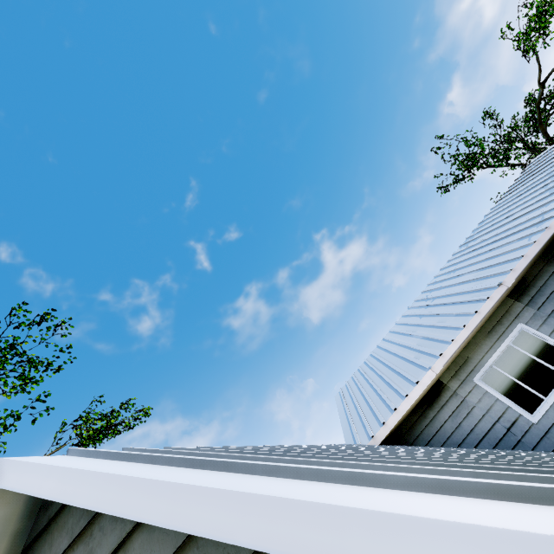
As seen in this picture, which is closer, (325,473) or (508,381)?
(325,473)

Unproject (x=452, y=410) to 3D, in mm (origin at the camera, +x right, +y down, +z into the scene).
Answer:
(4600, 3510, 7270)

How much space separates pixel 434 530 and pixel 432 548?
0.04m

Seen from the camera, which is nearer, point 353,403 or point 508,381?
point 508,381

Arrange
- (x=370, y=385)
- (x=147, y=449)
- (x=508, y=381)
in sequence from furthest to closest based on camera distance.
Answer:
(x=370, y=385) → (x=508, y=381) → (x=147, y=449)

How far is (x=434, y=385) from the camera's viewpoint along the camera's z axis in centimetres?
772

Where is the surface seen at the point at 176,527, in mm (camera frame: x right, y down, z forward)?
(-372, 923, 1021)

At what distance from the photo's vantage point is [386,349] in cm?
1185

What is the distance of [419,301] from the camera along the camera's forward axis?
13016 mm

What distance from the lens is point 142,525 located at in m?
1.43

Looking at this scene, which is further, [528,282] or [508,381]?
[528,282]

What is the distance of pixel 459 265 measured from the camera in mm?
11820

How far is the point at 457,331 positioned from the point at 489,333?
0.86 meters

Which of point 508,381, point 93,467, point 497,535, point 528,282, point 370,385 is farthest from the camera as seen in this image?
point 370,385

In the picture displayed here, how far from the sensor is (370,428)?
7.76 meters

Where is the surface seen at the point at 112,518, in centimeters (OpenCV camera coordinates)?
(-92, 134, 154)

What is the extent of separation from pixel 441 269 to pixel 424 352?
7.06 meters

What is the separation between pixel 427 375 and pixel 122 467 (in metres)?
7.77

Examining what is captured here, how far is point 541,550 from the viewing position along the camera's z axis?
59cm

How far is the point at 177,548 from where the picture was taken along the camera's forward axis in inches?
50.3

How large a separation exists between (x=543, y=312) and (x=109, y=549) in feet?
32.0

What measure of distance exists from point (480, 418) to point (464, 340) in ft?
6.26

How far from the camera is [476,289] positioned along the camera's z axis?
844cm
